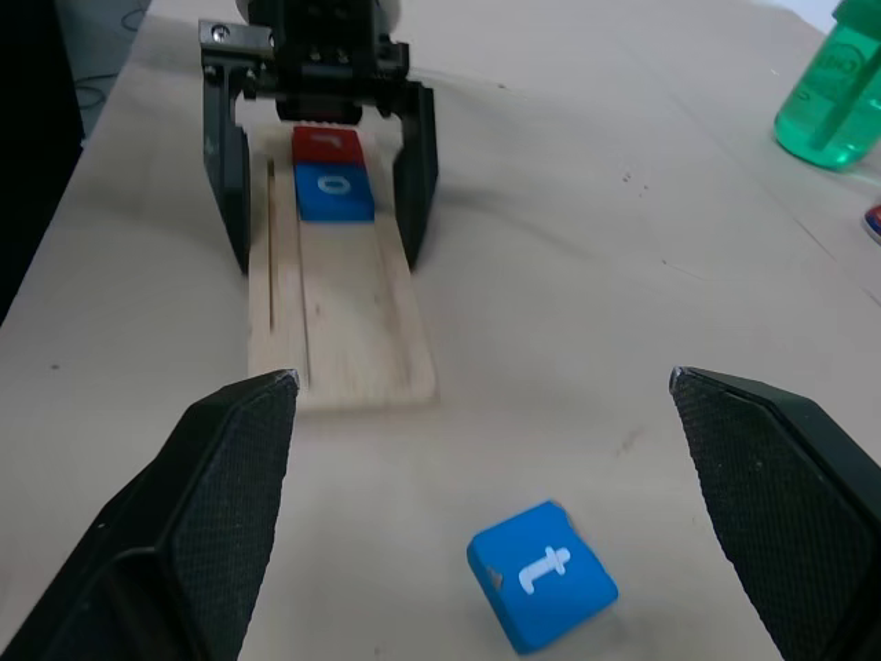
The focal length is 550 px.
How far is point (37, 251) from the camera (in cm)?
19.2
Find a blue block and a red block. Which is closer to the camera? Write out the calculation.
Blue block: pixel (543, 581), depth ≈ 13.7 cm
Red block: pixel (317, 143), depth ≈ 24.7 cm
Compare the depths: 13.7 < 24.7
Closer: blue block
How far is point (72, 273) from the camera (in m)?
0.188
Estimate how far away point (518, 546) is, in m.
0.143
